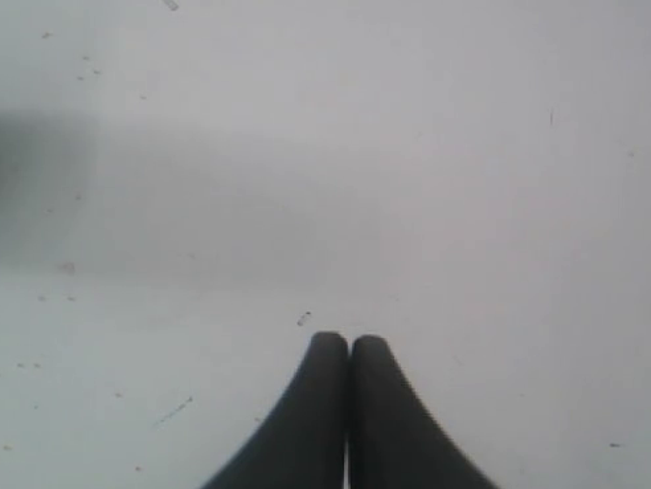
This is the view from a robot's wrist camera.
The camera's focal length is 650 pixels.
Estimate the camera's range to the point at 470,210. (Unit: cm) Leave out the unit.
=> 32.6
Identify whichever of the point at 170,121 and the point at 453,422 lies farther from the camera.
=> point at 170,121
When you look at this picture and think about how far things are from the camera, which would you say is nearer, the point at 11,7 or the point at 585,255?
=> point at 585,255
